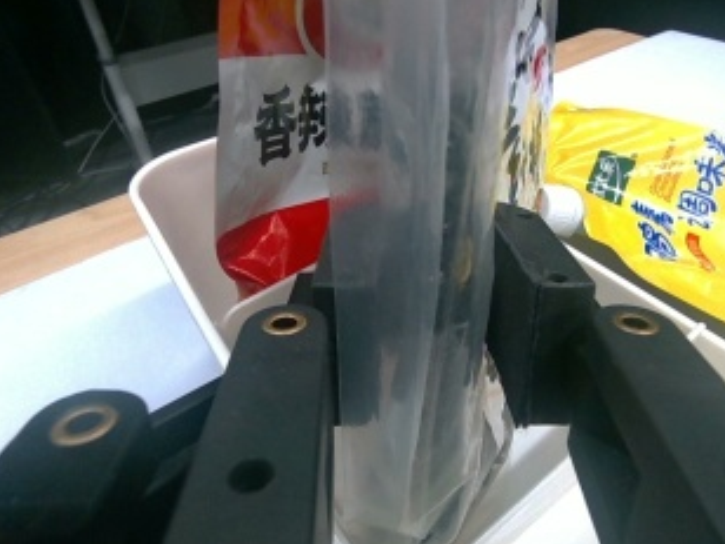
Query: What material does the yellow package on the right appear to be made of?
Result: The yellow package appears to be made of flexible plastic.
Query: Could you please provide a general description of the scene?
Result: A black gripper is holding a clear, translucent item in front of a pale container. A red and white package with Chinese characters stands in the container, and a yellow package lies to the right. The background is dark on the left, with a pale surface below.
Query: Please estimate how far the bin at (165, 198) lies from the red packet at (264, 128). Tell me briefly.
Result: The distance from the bin at (165, 198) to the red packet at (264, 128) is 5.6 centimeters.
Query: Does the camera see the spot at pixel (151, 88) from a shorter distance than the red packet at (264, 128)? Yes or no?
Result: no
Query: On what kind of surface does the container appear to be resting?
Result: The container appears to be resting on a white tabletop with a wood-coloured edge.
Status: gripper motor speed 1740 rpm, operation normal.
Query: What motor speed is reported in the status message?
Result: The reported motor speed is 1740 rpm.
